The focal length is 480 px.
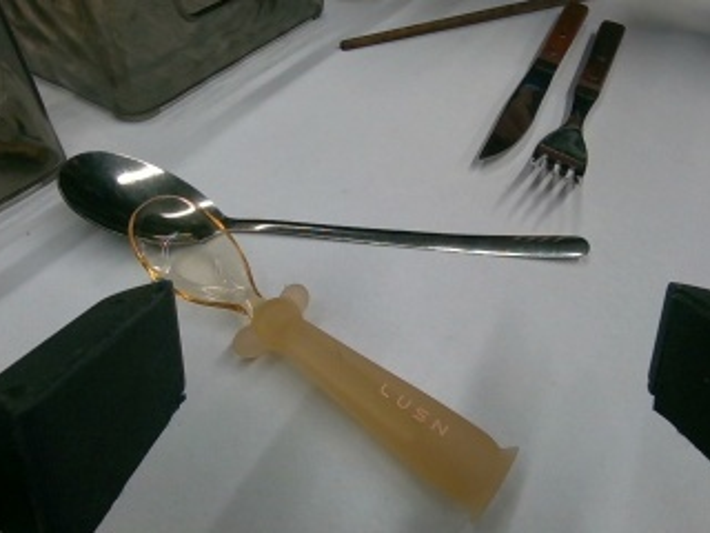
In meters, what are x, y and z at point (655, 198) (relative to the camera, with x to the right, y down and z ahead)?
(0.135, -0.030, 0.210)

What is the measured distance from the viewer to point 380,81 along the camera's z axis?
24.8 centimetres

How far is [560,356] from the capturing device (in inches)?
6.03

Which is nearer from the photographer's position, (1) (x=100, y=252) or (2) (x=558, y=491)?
(2) (x=558, y=491)

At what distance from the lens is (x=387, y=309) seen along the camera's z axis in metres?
0.16

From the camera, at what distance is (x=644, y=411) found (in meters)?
0.14

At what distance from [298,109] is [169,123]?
0.06 metres

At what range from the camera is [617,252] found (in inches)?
7.33

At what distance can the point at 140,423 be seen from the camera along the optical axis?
72 mm

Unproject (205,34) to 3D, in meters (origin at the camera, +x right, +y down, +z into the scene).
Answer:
(-0.065, -0.101, 0.211)

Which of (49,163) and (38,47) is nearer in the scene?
(49,163)

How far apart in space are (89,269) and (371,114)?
0.452ft

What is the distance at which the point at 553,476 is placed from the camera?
0.13m

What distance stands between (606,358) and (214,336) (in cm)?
12.6

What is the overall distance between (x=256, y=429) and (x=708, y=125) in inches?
11.07

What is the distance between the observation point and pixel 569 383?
0.15 meters

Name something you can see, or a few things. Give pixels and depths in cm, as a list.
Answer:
- polished steel spoon [269,223]: 17.6 cm
- baby spoon [331,358]: 13.2 cm

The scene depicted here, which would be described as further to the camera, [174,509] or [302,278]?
[302,278]
